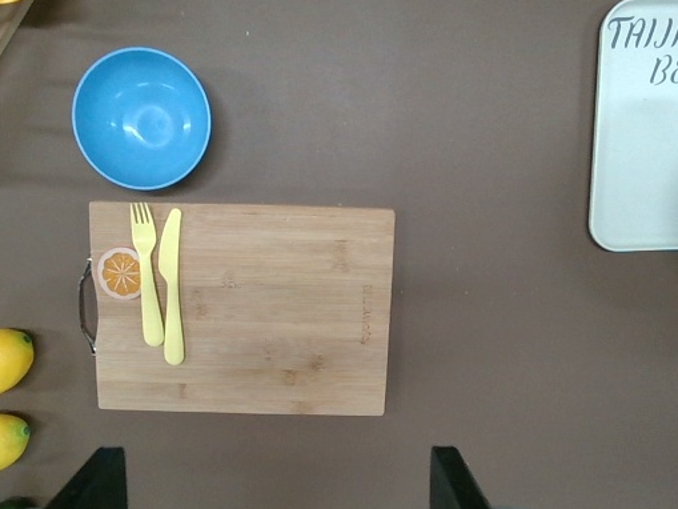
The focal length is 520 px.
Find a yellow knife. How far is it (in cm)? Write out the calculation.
Location: (169, 243)
Endpoints: (169, 213), (172, 364)
Size in the image = √((172 − 169)² + (364 − 213)²) = 151 px
True size ≈ 16.7 cm
Distance = focal length × true size / size in the image = 520 × 16.7 / 151 = 57.5 cm
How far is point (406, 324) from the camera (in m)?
0.59
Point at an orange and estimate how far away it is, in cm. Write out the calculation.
Location: (119, 280)
Endpoints: (119, 247), (119, 299)
Size in the image = 299 − 247 = 52 px
True size ≈ 5.7 cm
Distance = focal length × true size / size in the image = 520 × 5.7 / 52 = 57.0 cm
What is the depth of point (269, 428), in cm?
60.6
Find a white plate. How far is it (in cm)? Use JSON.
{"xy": [664, 116], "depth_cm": 55.8}
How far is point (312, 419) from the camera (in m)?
0.60
